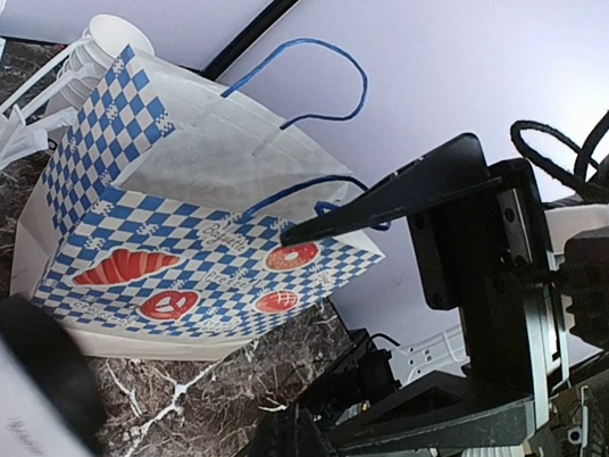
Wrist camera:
The spot at pixel <434, 383> is how far from the spot at pixel <245, 9> (centimetres)? Number only.
=> 86
distance from camera to the spot at pixel <307, 340> (centimetres)? Number only.
=> 67
Let me know how far beyond the spot at pixel <478, 182> the spot at pixel <434, 383> sits along the viewing direction. (in centimetres) Number only.
=> 2
I need the actual distance from the spot at pixel <307, 340> to the spot at pixel <478, 182>, not the on-screen one. (in centimetres) Number only.
=> 58
What's the distance from my viewpoint to the spot at pixel <398, 116> (centimetres)? Number only.
=> 75
